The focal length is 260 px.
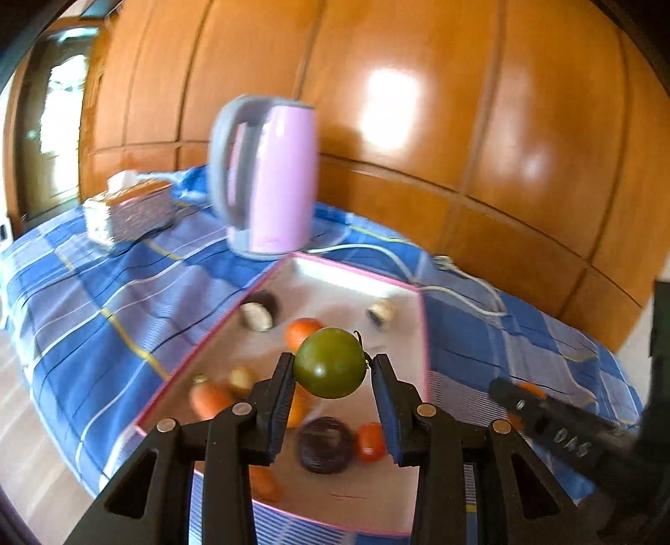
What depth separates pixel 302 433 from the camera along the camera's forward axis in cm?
15.4

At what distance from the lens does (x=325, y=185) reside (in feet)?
1.719

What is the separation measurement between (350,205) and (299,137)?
240mm

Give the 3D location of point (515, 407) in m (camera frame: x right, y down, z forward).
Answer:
(0.115, 0.073, 0.120)

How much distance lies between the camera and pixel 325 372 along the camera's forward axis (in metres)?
0.103

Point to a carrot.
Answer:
[209,398]

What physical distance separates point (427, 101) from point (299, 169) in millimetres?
306

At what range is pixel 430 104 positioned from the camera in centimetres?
37.5

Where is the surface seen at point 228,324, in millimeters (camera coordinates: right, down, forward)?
(-98, 30, 224)

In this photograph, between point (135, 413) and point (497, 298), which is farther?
point (497, 298)

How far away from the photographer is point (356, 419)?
0.190m

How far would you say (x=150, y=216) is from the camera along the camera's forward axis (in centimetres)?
37.1

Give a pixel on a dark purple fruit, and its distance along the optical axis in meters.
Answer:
[324,444], 0.145 meters

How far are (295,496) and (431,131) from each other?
0.567 metres

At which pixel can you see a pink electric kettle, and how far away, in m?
(272, 176), 0.315 m

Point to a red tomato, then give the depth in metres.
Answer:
(371,441), 0.153 metres

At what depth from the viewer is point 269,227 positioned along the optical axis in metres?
0.353

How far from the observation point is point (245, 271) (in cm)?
34.5

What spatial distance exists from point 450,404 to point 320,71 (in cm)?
62.2

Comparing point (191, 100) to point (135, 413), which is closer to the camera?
point (135, 413)

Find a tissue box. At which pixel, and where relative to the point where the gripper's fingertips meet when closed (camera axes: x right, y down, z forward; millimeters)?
(129, 209), offset (-344, -174, 186)

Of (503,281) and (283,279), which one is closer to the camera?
(283,279)

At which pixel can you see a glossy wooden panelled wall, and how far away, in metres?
(460, 105), 0.355 metres
